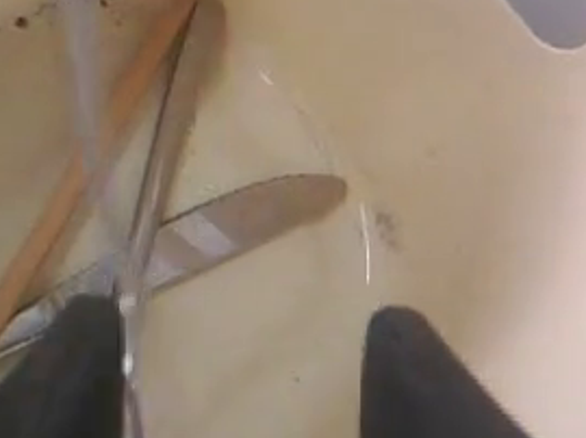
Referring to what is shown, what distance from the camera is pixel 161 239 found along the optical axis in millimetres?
332

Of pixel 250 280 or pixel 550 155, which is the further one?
pixel 250 280

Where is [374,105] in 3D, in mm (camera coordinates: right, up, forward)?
(25, 35, 337)

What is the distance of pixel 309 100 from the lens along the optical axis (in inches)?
14.20

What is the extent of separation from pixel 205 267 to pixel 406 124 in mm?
75

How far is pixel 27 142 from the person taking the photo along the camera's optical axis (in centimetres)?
31.7

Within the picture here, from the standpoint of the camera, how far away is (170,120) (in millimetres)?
347

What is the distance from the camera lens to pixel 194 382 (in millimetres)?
323

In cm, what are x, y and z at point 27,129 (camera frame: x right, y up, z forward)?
(-7.7, 2.6, 31.7)

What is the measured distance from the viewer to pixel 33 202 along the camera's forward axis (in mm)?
315

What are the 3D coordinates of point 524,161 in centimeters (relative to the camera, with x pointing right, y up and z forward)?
(6.0, 1.5, 28.7)

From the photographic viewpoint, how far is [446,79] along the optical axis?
0.305 m

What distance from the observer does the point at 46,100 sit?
1.054ft

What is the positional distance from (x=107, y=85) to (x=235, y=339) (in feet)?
0.284

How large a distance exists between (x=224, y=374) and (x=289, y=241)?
0.156ft

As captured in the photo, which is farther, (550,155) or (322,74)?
(322,74)

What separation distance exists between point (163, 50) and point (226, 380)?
0.105 meters

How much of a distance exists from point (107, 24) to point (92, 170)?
46mm

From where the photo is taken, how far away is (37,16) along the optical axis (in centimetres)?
31.4

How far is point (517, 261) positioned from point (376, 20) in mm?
82
